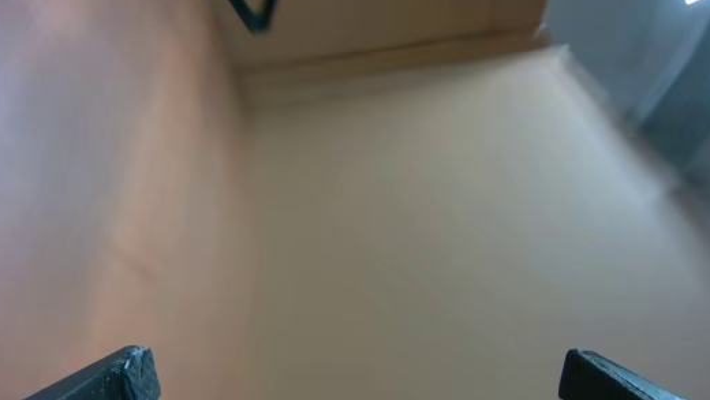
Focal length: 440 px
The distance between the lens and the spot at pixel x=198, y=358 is 523 millimetres.
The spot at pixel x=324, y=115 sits 1044 millimetres from the camera.
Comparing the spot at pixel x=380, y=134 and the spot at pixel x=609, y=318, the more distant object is the spot at pixel x=380, y=134.
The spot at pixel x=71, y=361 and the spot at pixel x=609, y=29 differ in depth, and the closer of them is the spot at pixel x=71, y=361.
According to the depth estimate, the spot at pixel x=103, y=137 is 409 millimetres from the camera.
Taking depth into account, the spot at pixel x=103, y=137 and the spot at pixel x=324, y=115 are 670 millimetres apart.
